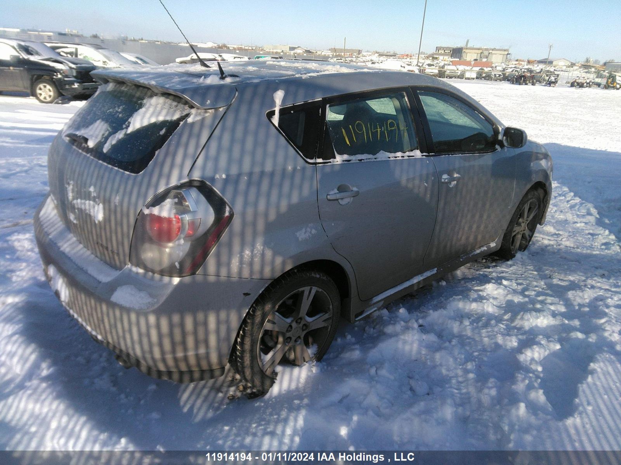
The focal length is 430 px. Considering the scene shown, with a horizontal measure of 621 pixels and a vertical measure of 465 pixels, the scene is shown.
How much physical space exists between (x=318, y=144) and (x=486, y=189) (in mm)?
1718

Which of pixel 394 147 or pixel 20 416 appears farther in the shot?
pixel 394 147

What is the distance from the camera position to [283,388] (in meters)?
2.49

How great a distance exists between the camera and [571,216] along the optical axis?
5.35m

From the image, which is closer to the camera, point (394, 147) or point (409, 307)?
point (394, 147)

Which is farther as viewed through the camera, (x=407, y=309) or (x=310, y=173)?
(x=407, y=309)

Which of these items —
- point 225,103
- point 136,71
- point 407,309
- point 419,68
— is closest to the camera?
point 225,103

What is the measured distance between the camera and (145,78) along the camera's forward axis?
7.81ft

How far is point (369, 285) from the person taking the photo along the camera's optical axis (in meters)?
2.78

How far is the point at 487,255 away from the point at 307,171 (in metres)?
2.65

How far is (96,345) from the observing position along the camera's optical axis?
108 inches

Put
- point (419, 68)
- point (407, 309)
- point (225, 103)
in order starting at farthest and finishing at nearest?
point (419, 68) > point (407, 309) > point (225, 103)

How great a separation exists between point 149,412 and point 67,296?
0.77 m

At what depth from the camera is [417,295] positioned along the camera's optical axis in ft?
11.6

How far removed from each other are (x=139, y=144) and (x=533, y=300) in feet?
10.1

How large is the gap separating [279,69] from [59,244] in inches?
67.7

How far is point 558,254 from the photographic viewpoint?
4.36 meters

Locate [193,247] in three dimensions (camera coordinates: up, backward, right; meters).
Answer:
(-0.07, -1.93, -0.52)

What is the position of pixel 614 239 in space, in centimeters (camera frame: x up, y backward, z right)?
(-7, -469, 331)

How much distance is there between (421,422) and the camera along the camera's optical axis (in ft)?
7.47

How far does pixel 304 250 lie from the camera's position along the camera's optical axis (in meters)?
2.24

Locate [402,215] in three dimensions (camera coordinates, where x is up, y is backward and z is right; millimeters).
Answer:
(112, -2783, 598)

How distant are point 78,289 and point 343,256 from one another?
142 centimetres
